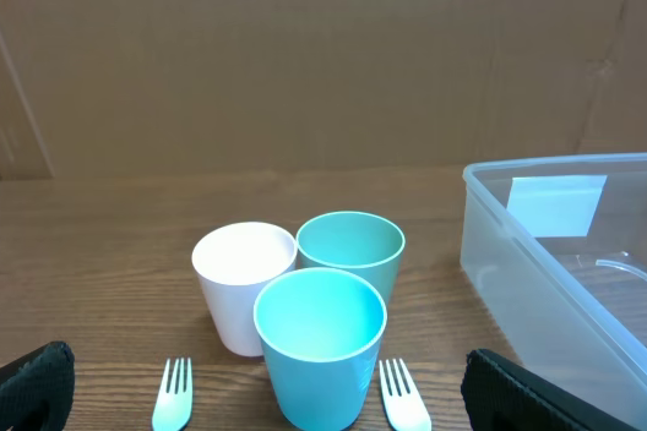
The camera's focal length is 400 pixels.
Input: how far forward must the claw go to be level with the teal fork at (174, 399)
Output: 4.8 inches
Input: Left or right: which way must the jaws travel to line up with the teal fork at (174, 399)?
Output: left
